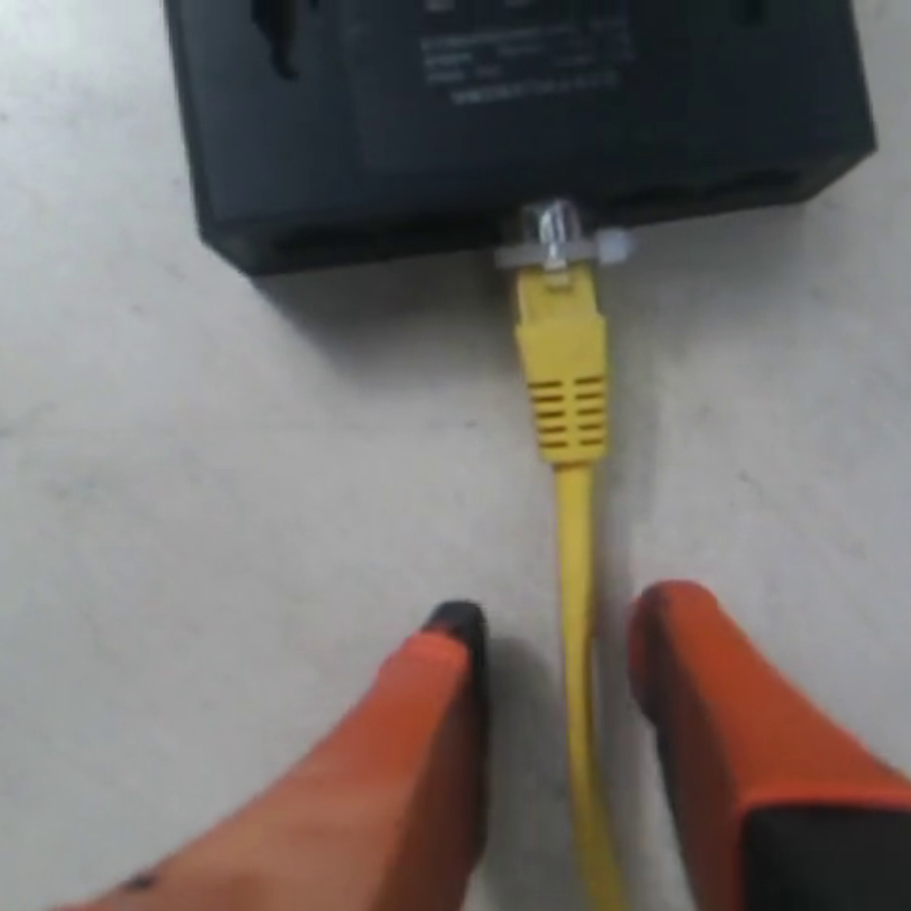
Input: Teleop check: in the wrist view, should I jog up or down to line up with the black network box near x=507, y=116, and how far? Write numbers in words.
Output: Up: seven centimetres
